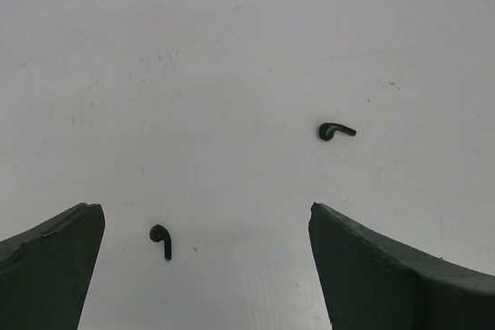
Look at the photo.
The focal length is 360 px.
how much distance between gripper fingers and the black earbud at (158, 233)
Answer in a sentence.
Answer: The separation between the fingertips and the black earbud at (158, 233) measures 0.176m.
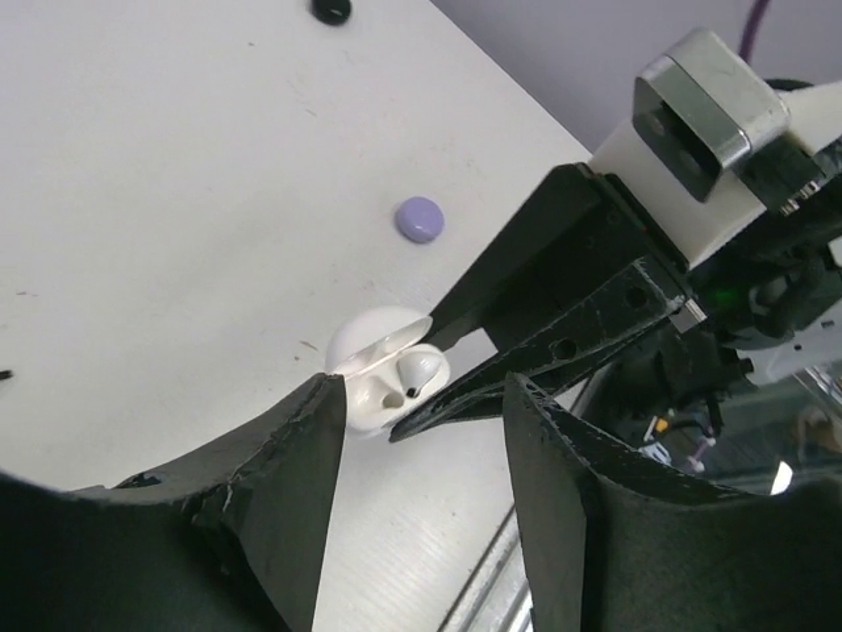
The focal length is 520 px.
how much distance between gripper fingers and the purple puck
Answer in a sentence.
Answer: The separation between the fingertips and the purple puck measures 0.398m.
